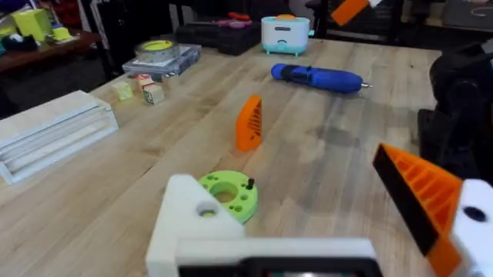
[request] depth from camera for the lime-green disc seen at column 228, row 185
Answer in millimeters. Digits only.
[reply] 382
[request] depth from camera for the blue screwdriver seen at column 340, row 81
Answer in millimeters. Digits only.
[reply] 592
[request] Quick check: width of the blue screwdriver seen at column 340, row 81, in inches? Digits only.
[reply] 1.7
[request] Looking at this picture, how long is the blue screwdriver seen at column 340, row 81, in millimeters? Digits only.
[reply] 224
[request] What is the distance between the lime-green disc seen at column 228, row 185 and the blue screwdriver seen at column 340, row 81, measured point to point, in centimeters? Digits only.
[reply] 35.9
